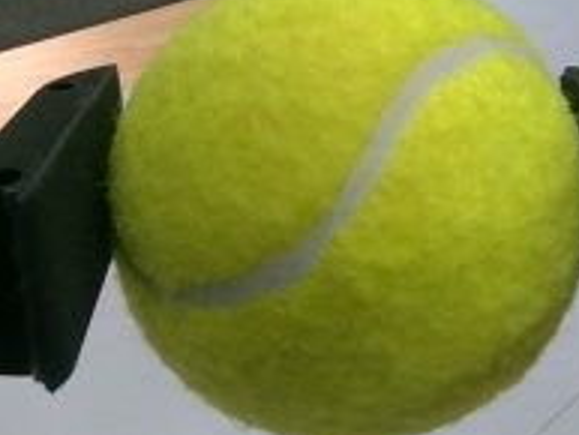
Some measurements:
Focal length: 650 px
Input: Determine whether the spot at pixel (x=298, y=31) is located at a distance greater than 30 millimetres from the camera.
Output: yes
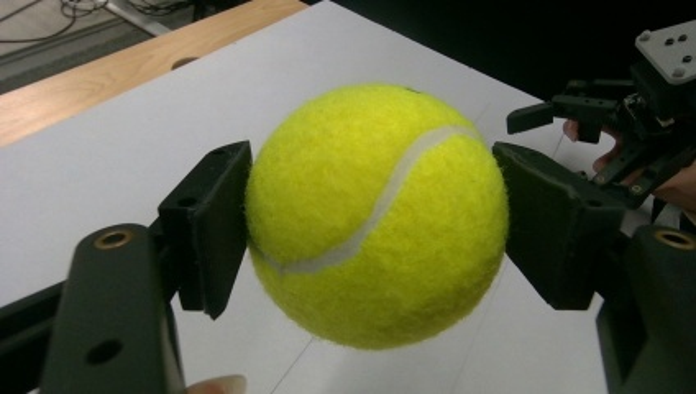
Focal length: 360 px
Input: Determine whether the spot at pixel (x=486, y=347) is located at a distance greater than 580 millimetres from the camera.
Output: no
